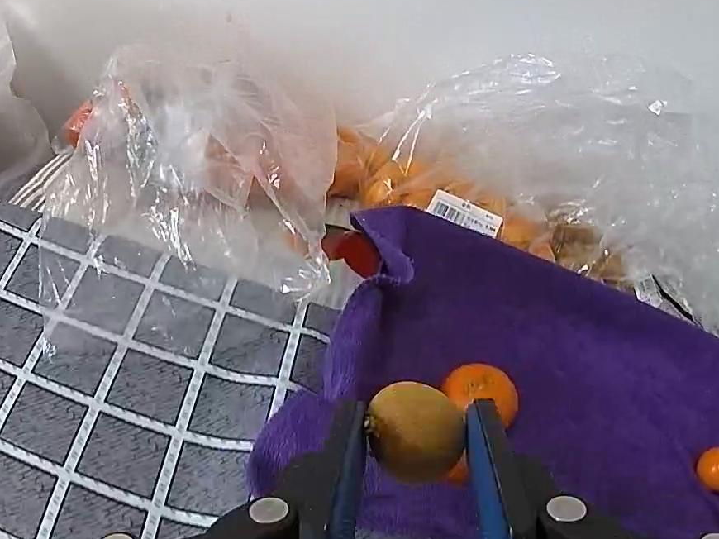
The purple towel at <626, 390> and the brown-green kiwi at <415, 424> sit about 276 mm from each other.
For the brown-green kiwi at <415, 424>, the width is 24 mm.
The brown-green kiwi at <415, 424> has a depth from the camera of 112 mm.
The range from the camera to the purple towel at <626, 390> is 337 mm.
